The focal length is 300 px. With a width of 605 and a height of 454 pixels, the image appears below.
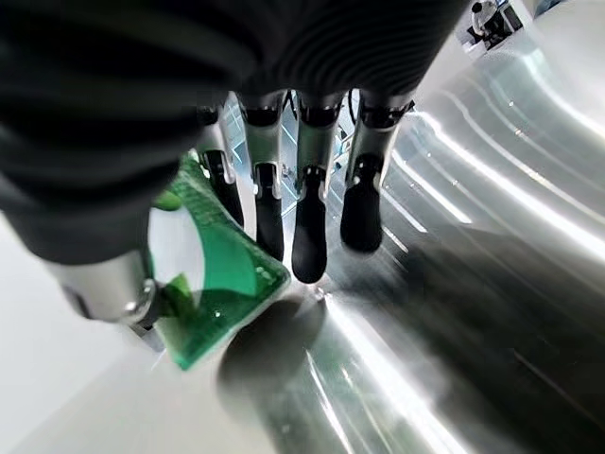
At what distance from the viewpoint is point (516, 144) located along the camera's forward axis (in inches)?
8.42

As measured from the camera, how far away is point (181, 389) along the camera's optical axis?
0.685 feet

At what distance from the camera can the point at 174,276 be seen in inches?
4.60

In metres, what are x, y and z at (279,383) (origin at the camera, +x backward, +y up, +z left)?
(-0.180, -0.085, 0.005)

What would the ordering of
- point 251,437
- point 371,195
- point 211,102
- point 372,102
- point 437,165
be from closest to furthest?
point 211,102 < point 372,102 < point 371,195 < point 251,437 < point 437,165

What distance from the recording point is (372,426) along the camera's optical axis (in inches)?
5.83

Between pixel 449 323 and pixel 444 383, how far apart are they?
3.2 centimetres

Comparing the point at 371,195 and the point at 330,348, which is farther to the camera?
the point at 330,348

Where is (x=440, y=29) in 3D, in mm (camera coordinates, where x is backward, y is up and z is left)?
(-69, 49, -35)

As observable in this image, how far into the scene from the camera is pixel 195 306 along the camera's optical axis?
0.110 m

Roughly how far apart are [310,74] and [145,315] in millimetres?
88

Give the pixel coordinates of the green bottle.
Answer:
(218, 274)

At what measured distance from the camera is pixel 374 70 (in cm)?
7.8

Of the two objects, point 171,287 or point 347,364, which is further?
point 347,364

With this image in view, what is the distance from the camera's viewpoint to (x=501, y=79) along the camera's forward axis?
0.254 meters

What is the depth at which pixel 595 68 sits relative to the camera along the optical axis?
8.58 inches

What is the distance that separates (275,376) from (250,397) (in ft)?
0.063

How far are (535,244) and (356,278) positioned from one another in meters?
0.102
